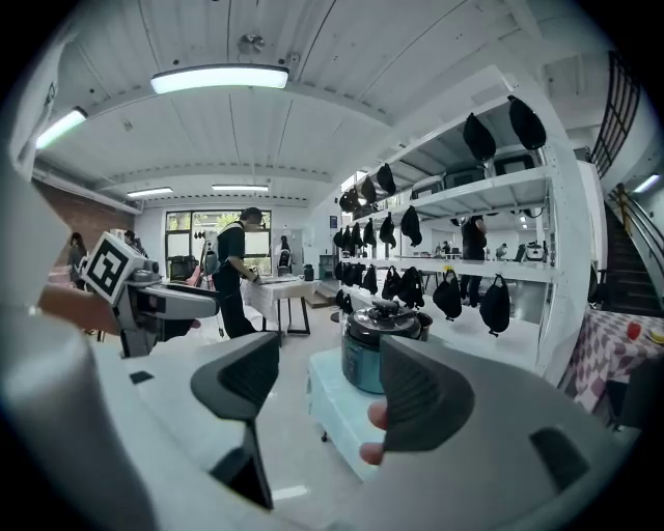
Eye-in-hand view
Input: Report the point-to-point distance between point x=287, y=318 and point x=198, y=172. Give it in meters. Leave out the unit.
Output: 3.30
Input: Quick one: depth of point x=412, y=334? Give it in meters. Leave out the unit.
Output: 0.40
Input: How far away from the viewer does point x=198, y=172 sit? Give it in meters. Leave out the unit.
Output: 2.32
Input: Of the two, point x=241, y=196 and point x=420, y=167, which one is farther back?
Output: point x=241, y=196
